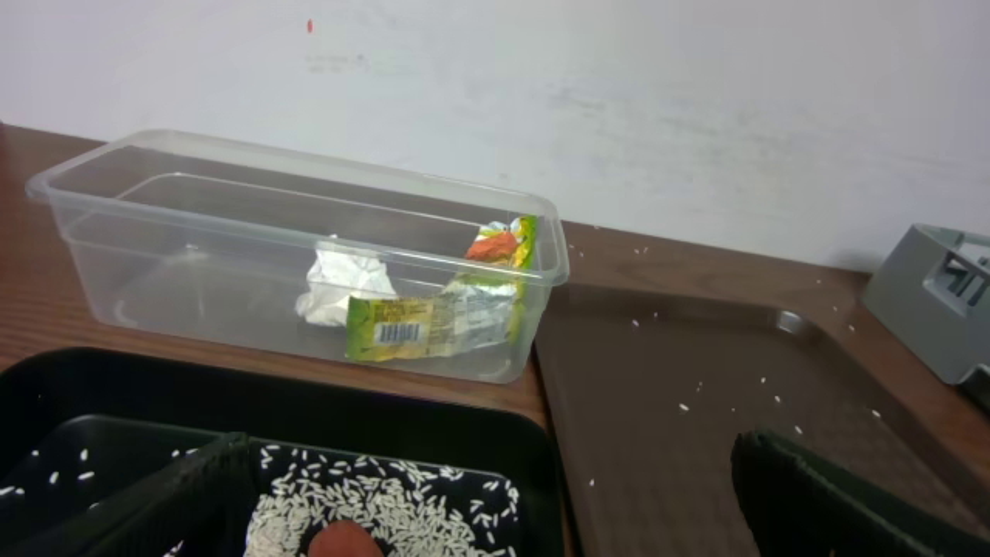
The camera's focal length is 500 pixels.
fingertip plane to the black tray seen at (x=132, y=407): 14.2cm
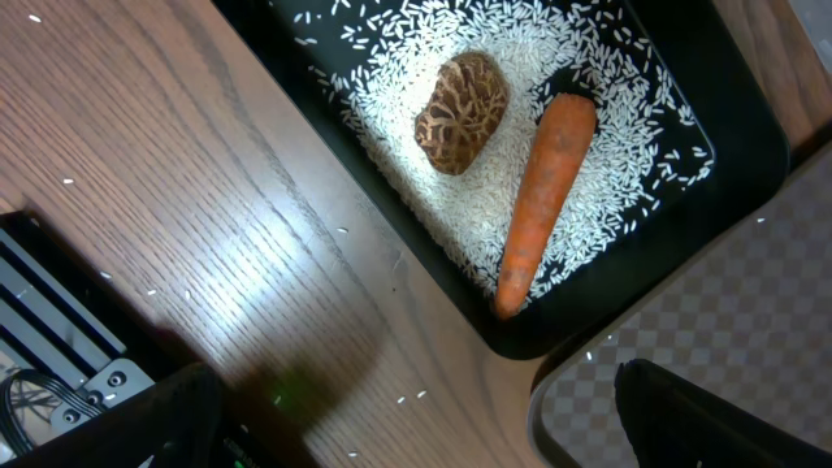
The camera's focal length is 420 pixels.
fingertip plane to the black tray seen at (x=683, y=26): 17.4cm
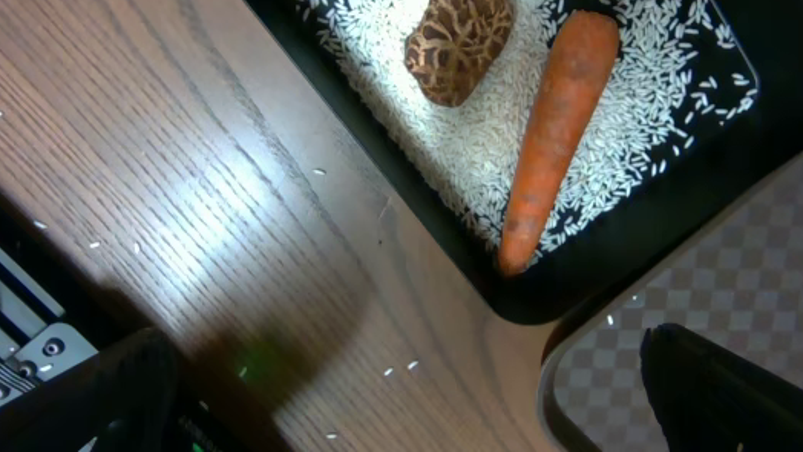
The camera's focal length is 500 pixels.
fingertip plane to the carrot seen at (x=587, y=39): 15.4cm
